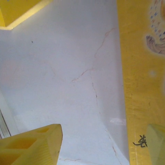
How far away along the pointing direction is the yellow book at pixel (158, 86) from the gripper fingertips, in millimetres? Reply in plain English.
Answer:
Measured along the approach axis, the fingertips are short of the yellow book at pixel (158, 86) by 34 millimetres.
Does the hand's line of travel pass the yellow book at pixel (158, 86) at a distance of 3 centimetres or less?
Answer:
no
